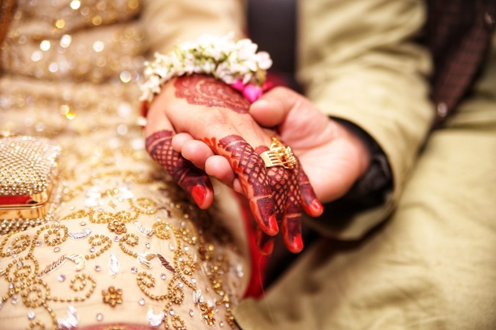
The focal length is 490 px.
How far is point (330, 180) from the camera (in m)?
0.387
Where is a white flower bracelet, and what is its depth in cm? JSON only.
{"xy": [210, 63], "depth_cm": 37.6}
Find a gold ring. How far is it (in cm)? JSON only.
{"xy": [279, 156], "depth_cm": 33.1}
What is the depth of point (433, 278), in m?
0.385
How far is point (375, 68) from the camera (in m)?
0.510
